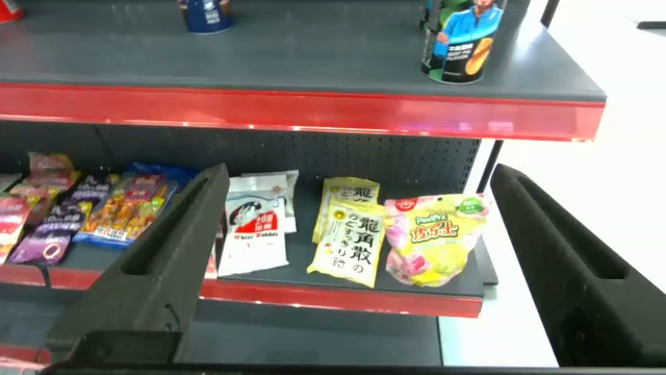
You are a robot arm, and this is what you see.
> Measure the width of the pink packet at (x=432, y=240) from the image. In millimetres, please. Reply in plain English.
To fit around the pink packet at (x=432, y=240), the fingers should spread 152 mm.
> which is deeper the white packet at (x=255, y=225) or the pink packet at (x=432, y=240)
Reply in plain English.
Of the white packet at (x=255, y=225) and the pink packet at (x=432, y=240), the camera is farther from the white packet.
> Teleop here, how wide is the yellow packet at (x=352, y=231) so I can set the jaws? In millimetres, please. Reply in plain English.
The physical width of the yellow packet at (x=352, y=231) comes out to 122 mm.
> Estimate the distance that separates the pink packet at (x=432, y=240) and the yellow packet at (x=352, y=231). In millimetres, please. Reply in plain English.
A straight line from the pink packet at (x=432, y=240) to the yellow packet at (x=352, y=231) would be 180 mm long.
